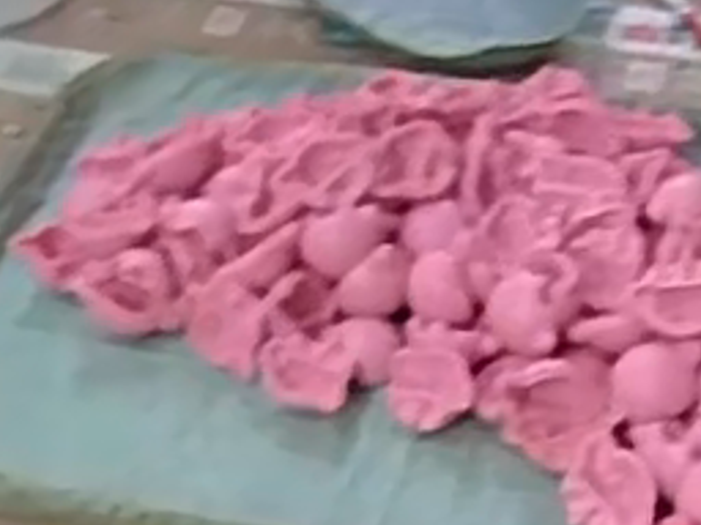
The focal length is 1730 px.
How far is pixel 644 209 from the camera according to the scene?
23.60 inches

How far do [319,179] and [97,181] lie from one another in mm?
95

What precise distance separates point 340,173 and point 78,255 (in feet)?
0.328

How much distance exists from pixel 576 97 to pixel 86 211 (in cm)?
19.1

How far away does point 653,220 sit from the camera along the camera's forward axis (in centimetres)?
59.9

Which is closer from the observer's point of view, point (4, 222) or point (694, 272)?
point (694, 272)

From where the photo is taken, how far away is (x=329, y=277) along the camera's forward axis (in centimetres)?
60.2

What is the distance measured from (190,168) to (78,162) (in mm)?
61

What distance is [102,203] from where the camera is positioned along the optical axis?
0.631 meters

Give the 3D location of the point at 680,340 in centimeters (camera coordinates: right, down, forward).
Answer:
(10.5, 2.5, 55.1)

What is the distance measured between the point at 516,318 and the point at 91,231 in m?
0.158

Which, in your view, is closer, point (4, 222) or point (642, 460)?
point (642, 460)

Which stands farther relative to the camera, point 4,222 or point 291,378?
point 4,222

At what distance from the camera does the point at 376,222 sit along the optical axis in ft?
1.966

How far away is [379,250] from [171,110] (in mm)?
159

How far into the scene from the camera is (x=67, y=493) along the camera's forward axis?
538 mm

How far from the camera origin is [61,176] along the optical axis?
0.677 meters

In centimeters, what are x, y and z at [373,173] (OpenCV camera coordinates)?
(0.8, -3.1, 60.2)

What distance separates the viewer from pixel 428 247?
616mm

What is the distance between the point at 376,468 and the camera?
1.825 ft

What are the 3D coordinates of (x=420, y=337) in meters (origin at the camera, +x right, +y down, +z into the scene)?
(0.024, 0.025, 0.582)
